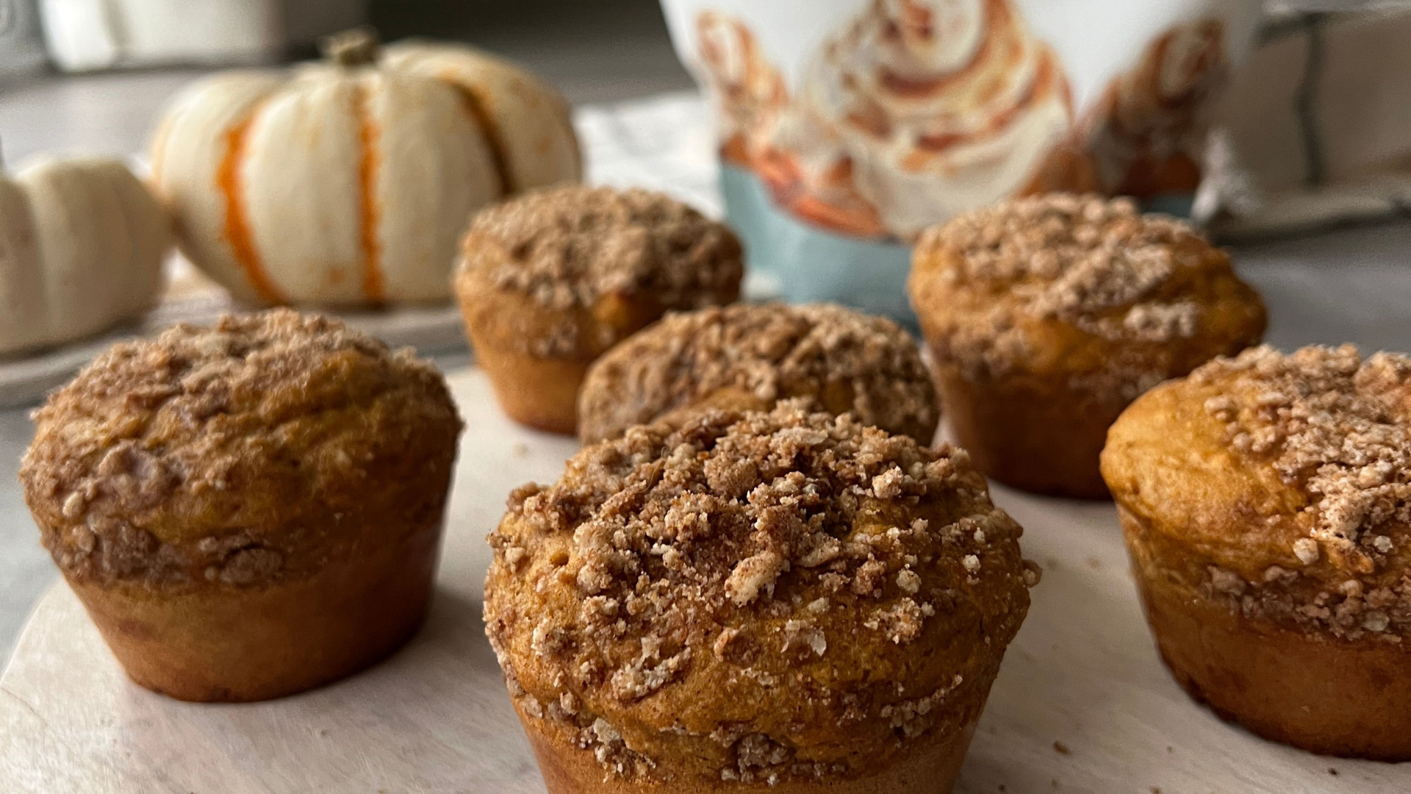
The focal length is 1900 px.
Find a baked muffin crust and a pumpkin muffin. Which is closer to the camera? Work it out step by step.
Baked muffin crust: at (752, 596), depth ≈ 26.0 cm
Pumpkin muffin: at (245, 501), depth ≈ 29.6 cm
Comparison: 26.0 < 29.6
Closer to the camera: baked muffin crust
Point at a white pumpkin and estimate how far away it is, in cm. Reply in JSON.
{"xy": [352, 167], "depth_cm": 47.5}
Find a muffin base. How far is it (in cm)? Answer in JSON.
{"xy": [267, 626], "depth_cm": 30.8}
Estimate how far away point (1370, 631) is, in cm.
27.9
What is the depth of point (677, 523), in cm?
26.8
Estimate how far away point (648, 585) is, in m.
0.265
